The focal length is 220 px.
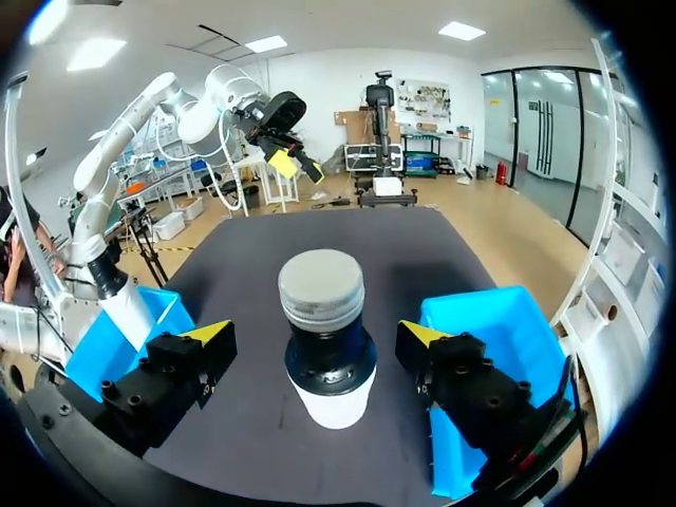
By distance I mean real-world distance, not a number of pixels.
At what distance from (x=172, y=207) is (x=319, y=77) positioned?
3404 millimetres

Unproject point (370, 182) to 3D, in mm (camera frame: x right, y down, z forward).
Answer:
(573, -842, 2765)

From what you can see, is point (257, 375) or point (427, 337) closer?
point (427, 337)

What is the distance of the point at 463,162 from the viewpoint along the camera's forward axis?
3.71 meters

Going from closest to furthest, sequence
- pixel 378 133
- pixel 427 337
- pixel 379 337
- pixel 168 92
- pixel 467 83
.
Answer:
pixel 427 337 < pixel 379 337 < pixel 168 92 < pixel 378 133 < pixel 467 83

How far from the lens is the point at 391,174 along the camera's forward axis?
2.41 m

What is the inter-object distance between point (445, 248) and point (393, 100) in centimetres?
226.3

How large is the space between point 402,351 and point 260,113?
0.39 m

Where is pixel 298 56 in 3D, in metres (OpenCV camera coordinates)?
(-0.502, -3.509, 2.962)

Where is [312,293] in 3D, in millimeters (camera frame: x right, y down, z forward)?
(-6, 19, 94)

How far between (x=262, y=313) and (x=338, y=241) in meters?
0.24

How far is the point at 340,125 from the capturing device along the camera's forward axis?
3700 mm

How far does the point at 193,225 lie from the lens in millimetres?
2612

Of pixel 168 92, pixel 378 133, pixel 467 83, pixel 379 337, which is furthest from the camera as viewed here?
pixel 467 83

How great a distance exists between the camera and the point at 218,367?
0.08 m

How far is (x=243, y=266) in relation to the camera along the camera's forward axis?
1.461 feet

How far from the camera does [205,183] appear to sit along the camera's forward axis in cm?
224.4

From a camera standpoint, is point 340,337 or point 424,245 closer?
point 340,337

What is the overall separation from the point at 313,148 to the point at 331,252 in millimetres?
4280

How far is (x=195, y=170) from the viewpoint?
12.387 ft

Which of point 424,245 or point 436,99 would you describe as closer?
point 424,245

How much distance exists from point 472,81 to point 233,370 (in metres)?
5.36

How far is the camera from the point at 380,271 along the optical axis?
0.40 m
